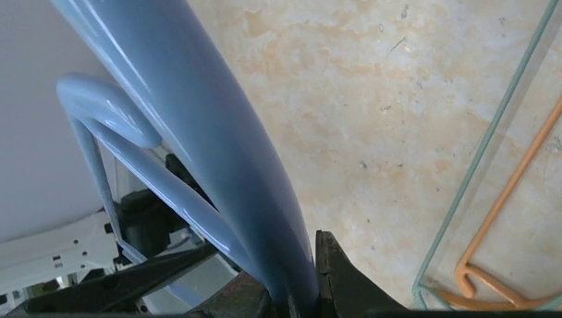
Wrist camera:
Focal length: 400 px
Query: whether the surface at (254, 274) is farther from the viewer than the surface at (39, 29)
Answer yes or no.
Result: no
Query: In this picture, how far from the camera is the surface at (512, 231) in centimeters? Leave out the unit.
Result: 29.8
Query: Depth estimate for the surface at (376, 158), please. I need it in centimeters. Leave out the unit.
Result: 38.0
